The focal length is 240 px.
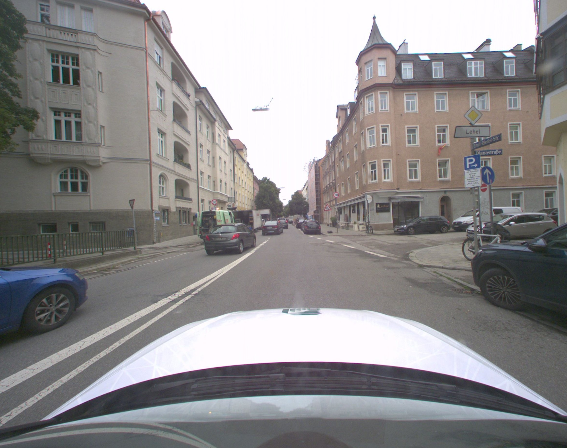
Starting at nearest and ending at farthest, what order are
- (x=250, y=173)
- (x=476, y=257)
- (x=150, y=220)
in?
(x=476, y=257) < (x=150, y=220) < (x=250, y=173)

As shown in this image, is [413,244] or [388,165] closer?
[413,244]

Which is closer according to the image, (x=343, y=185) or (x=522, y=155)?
(x=522, y=155)

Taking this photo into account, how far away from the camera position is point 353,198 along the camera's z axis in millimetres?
29066

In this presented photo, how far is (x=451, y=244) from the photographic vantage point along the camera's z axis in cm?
1095

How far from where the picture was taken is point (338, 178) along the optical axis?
38.5 m

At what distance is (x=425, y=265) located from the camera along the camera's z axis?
7181mm

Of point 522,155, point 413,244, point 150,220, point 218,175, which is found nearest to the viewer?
point 413,244

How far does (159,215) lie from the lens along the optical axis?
20699 millimetres

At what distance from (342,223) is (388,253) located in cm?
2436

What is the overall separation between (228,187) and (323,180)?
75.1 feet

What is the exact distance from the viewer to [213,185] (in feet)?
117

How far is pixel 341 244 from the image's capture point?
13.3 metres

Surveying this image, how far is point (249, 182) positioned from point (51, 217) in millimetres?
51774

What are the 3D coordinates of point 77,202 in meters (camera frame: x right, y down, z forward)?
(-14.91, -1.60, 18.19)

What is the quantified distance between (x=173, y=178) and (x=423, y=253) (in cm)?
2242

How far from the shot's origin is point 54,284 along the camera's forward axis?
3.86m

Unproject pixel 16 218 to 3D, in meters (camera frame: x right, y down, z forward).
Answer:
(-18.01, -0.42, 17.20)

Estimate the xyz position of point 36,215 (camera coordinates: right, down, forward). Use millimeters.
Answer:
(-16985, -573, 17474)

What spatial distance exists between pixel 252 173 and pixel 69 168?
186 ft

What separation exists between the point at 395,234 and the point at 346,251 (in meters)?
10.5

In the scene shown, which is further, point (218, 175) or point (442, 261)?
point (218, 175)

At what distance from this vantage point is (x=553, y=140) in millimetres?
8008
